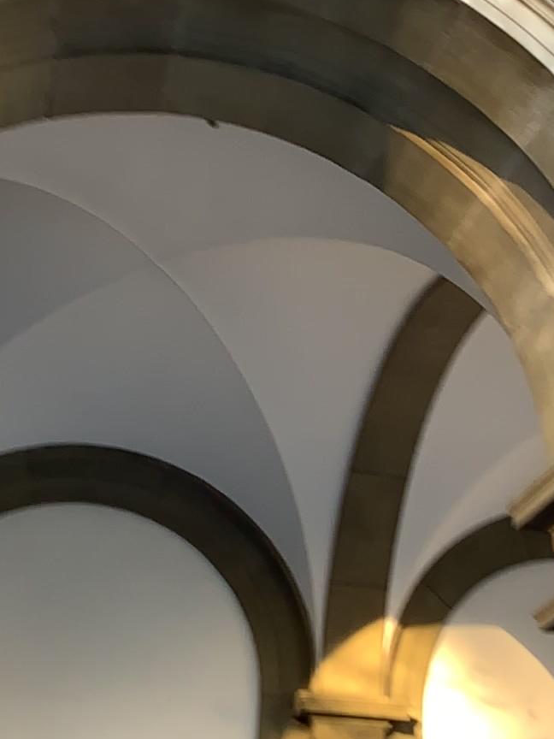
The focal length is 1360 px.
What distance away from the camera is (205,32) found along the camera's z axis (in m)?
4.59

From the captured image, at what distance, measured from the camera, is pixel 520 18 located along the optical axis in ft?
13.6

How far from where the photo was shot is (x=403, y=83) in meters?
4.58

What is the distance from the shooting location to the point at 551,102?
13.7 ft

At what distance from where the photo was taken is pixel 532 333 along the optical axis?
4731 mm

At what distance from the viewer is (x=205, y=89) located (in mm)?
4867
